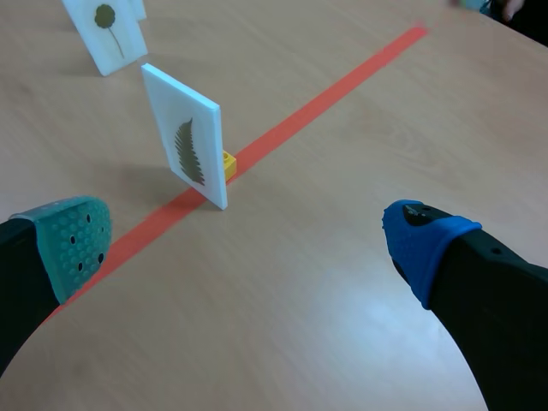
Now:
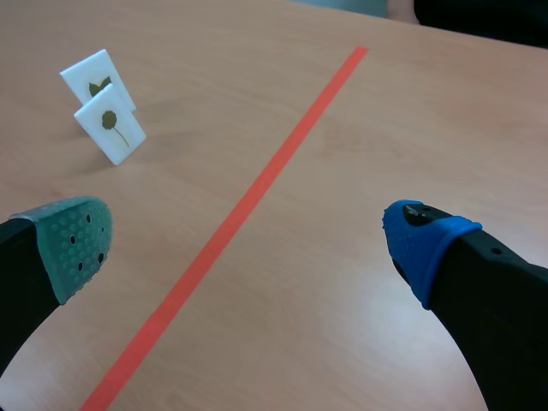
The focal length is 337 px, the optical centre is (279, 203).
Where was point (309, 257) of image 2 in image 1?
[291, 247]
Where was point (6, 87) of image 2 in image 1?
out of view
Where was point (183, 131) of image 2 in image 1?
[192, 60]
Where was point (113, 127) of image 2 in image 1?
[108, 27]
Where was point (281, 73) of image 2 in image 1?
[322, 29]
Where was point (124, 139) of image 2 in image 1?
[119, 46]
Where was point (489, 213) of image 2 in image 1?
hidden
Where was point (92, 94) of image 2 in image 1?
out of view
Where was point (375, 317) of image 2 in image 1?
[346, 340]
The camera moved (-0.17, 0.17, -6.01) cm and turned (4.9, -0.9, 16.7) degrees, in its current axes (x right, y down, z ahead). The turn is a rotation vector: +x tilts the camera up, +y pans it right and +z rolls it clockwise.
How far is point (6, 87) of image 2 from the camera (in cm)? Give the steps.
Same point in image 1: out of view, so can't triangulate
Depth: about 55.6 cm
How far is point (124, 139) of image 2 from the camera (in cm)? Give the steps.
Same point in image 1: (119, 46)
Lens distortion: small
Without the rotation = (119, 46) rotated by (-4.9, 0.9, -16.7) degrees = (97, 130)
Parallax in x = 97 - 124 = -27 px
Pixels from centre = 97 - 279 = -182 px
Depth = (focal length * move right - pixels from centre * move ahead) / parallax = (337 * (-0.17) - (-182) * (-6.01)) / (-27) = (-57.29 - 1093.82) / (-27) = -1151.11 / (-27) = 42.6 cm
